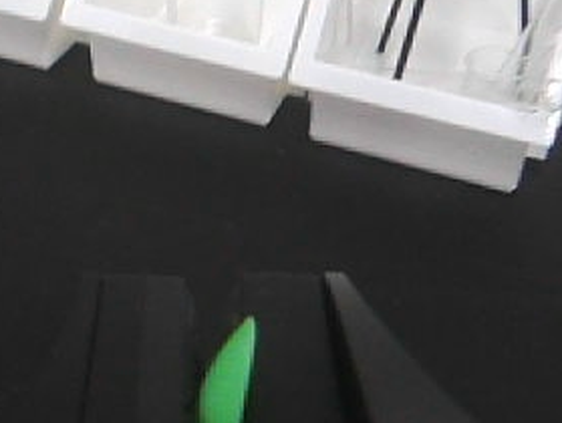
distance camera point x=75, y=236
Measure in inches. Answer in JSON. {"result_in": 21.2}
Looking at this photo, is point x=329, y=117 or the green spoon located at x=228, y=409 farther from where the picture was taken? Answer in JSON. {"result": "point x=329, y=117"}
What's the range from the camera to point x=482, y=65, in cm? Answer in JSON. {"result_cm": 63.2}
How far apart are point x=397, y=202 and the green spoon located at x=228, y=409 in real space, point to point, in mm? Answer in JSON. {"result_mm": 498}
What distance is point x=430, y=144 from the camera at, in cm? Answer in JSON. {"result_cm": 59.7}
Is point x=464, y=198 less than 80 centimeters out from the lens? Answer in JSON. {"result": true}
